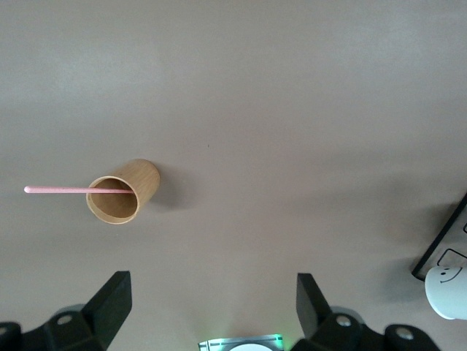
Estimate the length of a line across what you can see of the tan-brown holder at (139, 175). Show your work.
Physical size ≈ 13.8 cm
Edge pixels: (92, 211), (159, 175)
Apparent size = √((159 − 92)² + (211 − 175)²) = 76 px
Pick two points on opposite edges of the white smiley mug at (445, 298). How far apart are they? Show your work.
Physical size ≈ 9.0 cm
Edge pixels: (445, 267), (445, 318)
Apparent size = 318 − 267 = 51 px
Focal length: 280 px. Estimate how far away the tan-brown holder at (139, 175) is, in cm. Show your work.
Depth = focal length × physical size ÷ apparent size = 280 × 13.8 ÷ 76 = 50.8 cm
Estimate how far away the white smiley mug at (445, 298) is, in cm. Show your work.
Depth = focal length × physical size ÷ apparent size = 280 × 9.0 ÷ 51 = 49.4 cm
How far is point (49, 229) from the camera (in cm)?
58.4
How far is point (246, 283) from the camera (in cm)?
61.7
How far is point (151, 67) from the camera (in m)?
0.50
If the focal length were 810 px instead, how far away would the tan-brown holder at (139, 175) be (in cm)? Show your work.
Depth = focal length × physical size ÷ apparent size = 810 × 13.8 ÷ 76 = 147.1 cm
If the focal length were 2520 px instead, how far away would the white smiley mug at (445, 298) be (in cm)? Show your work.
Depth = focal length × physical size ÷ apparent size = 2520 × 9.0 ÷ 51 = 444.7 cm
